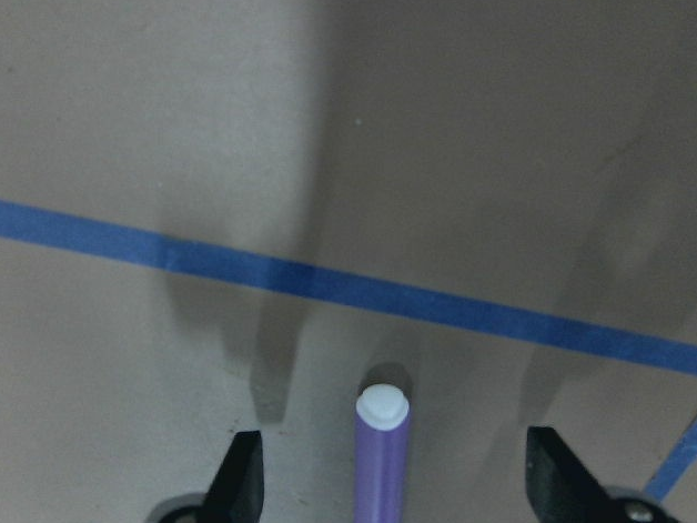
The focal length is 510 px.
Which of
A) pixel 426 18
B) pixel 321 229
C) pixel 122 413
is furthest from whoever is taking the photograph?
pixel 122 413

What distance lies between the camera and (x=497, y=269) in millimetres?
138

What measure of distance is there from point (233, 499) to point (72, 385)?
6.6 centimetres

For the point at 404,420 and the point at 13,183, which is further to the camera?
the point at 404,420

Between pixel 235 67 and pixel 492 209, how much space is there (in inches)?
2.75

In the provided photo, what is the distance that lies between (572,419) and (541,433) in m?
0.027

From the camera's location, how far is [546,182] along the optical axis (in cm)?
12.7

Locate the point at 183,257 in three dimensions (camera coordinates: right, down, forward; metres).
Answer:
(-0.042, -0.001, 0.133)

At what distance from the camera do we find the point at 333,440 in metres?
0.162

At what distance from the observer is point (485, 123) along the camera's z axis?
12.1 cm

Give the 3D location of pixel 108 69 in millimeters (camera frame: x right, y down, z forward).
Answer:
(-52, -42, 113)

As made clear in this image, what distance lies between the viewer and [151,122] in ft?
0.387

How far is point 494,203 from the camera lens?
12.9cm

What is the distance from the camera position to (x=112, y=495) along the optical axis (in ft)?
0.556

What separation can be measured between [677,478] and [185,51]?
20.2 centimetres

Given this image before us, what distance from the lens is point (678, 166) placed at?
0.416 ft

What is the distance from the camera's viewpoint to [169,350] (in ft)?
0.476

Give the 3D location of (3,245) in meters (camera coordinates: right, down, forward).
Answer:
(-0.087, -0.004, 0.130)

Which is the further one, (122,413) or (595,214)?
(122,413)

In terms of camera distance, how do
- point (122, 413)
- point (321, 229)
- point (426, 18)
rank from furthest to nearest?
point (122, 413) → point (321, 229) → point (426, 18)

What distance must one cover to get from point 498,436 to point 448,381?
2.9cm

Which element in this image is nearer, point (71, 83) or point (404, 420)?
point (71, 83)

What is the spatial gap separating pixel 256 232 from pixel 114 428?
0.261 ft
